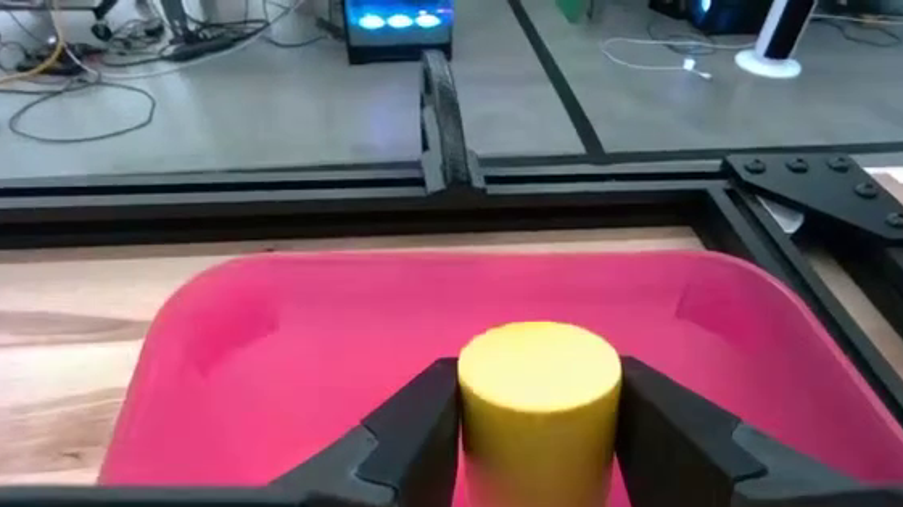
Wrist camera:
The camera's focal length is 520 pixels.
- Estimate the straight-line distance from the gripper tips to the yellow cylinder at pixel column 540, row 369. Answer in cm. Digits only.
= 1.9
